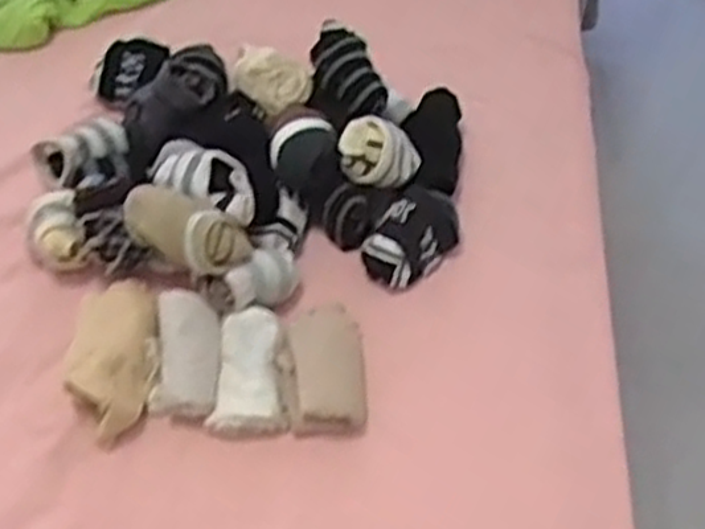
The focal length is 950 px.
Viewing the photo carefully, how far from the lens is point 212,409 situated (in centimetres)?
76.3

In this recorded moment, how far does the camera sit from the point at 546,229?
0.910m

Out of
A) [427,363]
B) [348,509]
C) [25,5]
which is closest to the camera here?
[348,509]

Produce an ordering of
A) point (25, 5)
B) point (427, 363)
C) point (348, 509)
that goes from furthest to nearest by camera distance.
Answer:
point (25, 5)
point (427, 363)
point (348, 509)

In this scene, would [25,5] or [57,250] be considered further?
[25,5]

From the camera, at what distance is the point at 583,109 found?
1029mm

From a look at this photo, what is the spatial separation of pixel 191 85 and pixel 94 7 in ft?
0.751

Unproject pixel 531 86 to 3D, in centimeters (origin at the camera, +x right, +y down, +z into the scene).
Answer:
(19.4, -19.3, 102.2)

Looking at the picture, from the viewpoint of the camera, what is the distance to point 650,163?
6.170 ft

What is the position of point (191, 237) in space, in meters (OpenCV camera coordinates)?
(-0.131, -0.022, 0.775)

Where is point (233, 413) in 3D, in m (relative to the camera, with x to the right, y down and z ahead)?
(-0.095, 0.119, 0.762)

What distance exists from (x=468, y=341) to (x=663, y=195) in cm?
119.0

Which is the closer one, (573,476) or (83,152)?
(573,476)

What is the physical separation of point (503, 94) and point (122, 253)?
0.450m

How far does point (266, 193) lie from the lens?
84.7 cm

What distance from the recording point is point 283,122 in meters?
0.870

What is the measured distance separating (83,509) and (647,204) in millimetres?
1424

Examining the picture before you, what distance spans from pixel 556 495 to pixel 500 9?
0.565 m

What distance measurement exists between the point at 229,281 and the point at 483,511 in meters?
0.279

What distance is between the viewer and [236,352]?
77.8 cm

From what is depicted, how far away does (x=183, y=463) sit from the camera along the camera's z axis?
2.502 ft

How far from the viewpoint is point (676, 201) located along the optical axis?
1.876 meters

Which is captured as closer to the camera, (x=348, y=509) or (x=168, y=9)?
(x=348, y=509)
